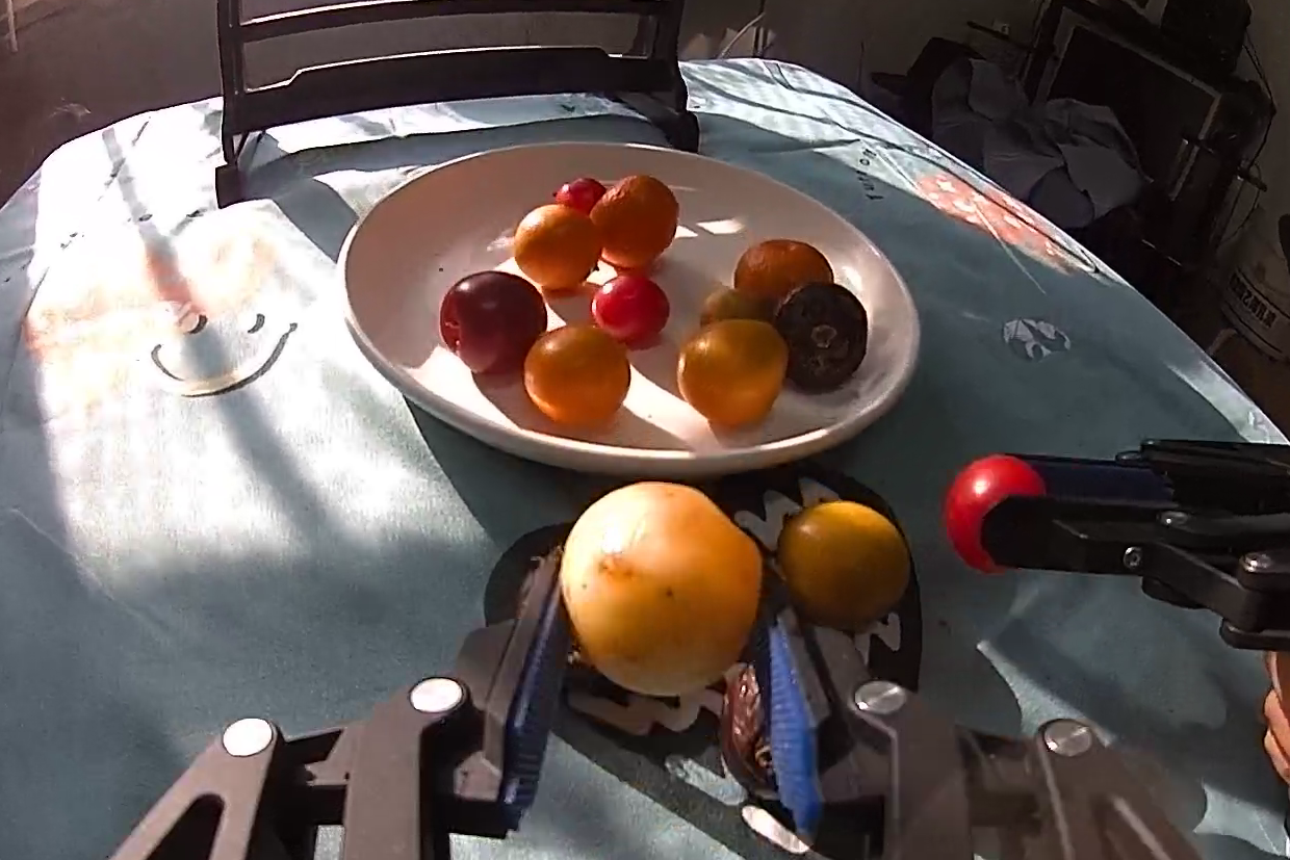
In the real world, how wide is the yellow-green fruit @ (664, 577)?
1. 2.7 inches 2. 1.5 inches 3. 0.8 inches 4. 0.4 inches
2
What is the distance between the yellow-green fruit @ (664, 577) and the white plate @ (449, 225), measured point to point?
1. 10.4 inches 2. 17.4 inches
1
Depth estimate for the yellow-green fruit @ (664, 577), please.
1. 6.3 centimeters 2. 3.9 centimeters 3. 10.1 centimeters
3
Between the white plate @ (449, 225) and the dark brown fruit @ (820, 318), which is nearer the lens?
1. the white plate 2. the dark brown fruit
2
